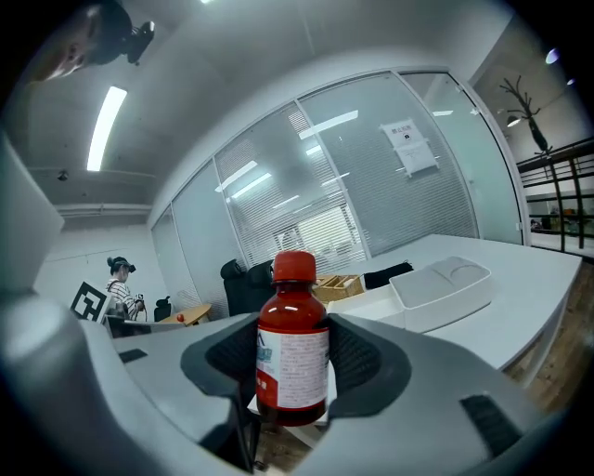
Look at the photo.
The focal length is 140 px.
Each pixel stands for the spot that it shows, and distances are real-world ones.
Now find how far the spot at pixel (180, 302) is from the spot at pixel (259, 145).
approximately 2.53 metres
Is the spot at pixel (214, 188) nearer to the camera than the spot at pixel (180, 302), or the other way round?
the spot at pixel (214, 188)
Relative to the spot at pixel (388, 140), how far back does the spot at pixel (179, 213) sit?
approximately 0.72 metres
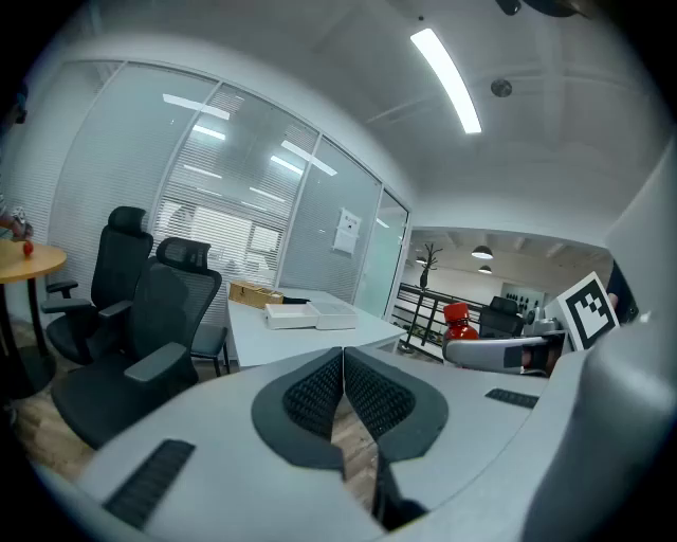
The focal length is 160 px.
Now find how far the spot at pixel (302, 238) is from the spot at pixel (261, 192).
approximately 0.54 metres
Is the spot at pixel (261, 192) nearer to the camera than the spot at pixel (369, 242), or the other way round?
the spot at pixel (261, 192)
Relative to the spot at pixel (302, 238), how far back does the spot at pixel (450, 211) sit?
approximately 0.82 metres
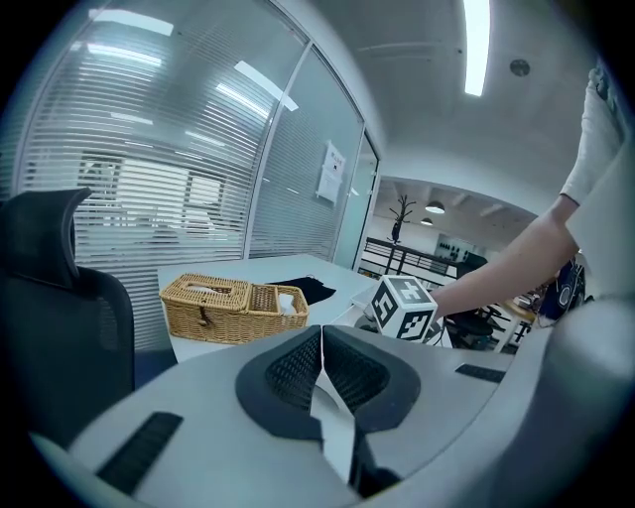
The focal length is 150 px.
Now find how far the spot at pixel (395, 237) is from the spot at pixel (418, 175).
approximately 1.15 metres
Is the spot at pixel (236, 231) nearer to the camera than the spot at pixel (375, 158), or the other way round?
the spot at pixel (236, 231)
